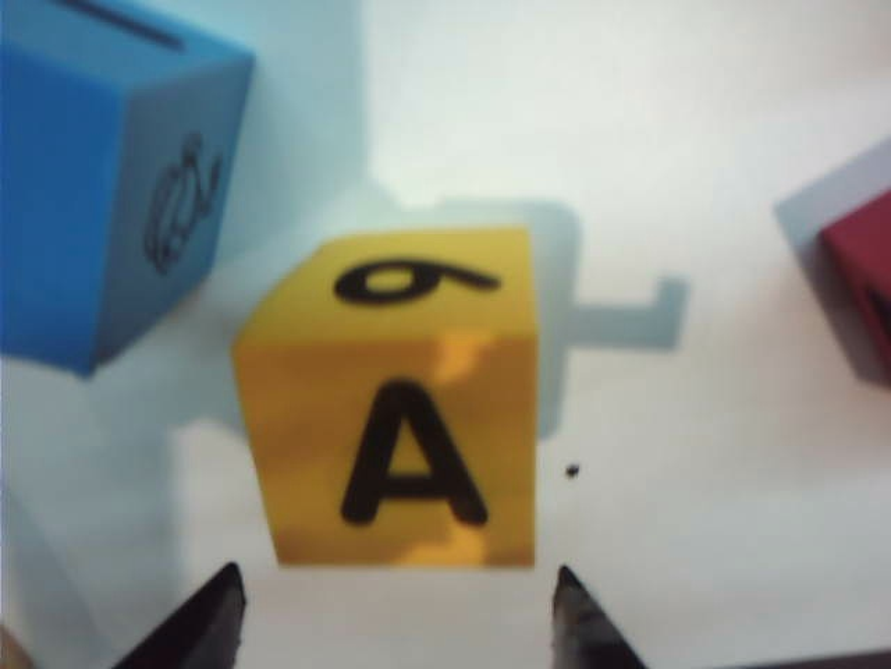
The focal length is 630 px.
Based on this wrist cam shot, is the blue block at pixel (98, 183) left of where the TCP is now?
Yes.

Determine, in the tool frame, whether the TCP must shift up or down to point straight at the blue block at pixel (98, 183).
up

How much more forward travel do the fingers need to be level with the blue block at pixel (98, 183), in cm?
2.3

